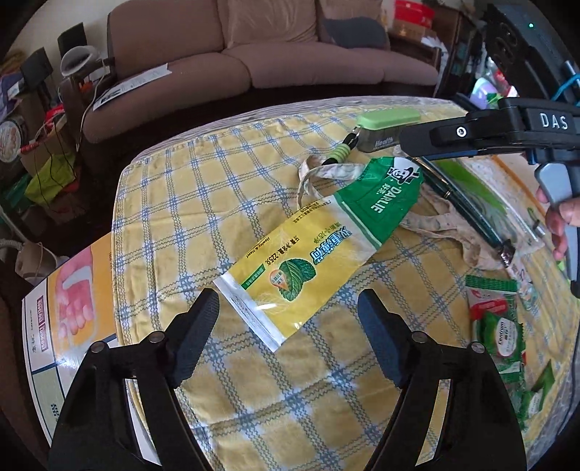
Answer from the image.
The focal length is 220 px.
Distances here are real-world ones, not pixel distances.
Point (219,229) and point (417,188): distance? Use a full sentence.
The 3D distance between point (219,229) and point (417,188) comes to 150 millimetres.
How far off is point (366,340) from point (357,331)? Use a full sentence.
Measured in 3D, the distance from point (357,331) to point (366,340) is 8 millimetres.
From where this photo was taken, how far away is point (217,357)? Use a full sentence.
The distance between the lens and point (217,357) is 107 millimetres.
